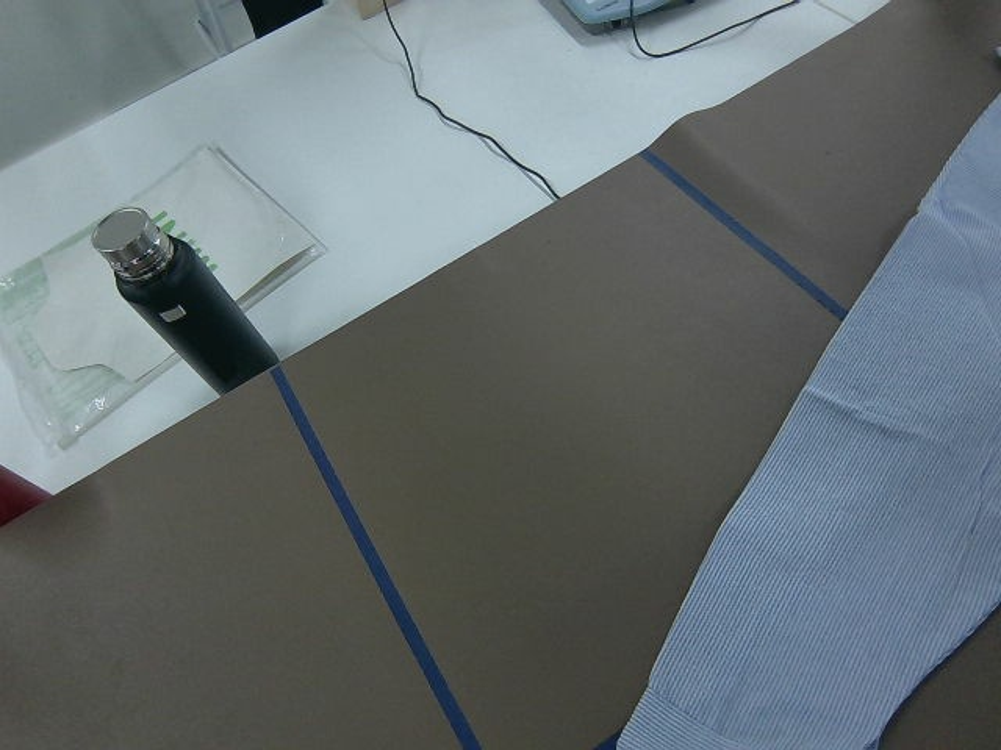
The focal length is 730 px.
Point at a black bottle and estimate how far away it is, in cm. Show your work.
Position in the image: (161, 277)
Edges: (149, 324), (212, 272)
Size in pixels = √((212 − 149)² + (324 − 272)²) = 82 px
True size ≈ 6.8 cm
Distance from the camera = focal length × true size / size in pixels = 730 × 6.8 / 82 = 60.5 cm
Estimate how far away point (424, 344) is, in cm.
62.3
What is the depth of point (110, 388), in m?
0.783
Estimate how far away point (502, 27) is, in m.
1.023
